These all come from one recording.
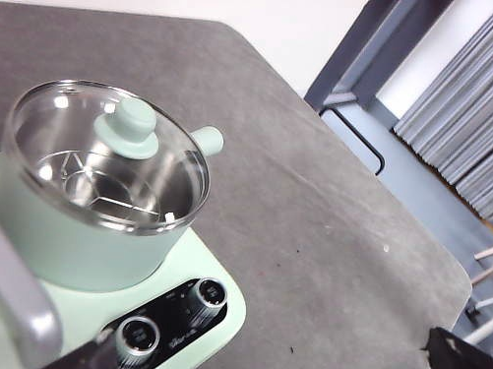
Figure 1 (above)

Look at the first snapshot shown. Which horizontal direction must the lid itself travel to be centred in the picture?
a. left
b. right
b. right
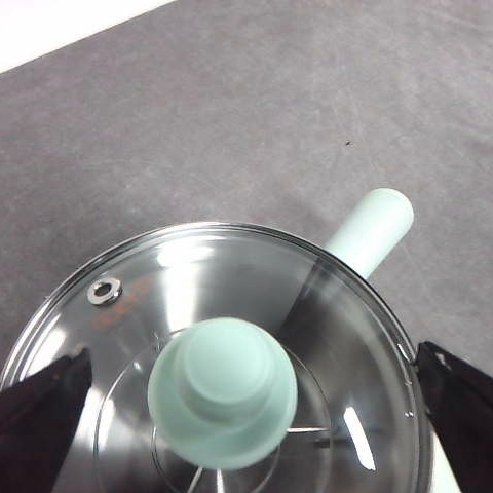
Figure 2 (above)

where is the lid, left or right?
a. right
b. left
a. right
